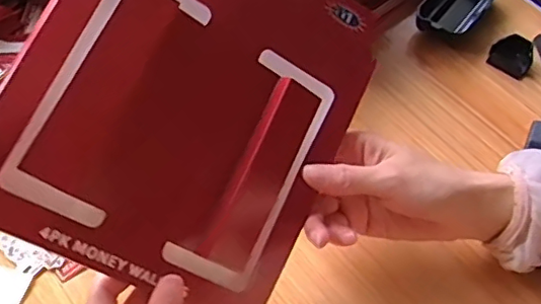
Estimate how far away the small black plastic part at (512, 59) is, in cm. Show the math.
Endpoints: (492, 45), (531, 66)
True size: about 4.3 cm
Size in the image = sqrt((531 - 492)^2 + (66 - 45)^2) = 44 px
Focal length: about 570 px
Distance from the camera = focal length * true size / size in the image = 570 * 4.3 / 44 = 55.7 cm
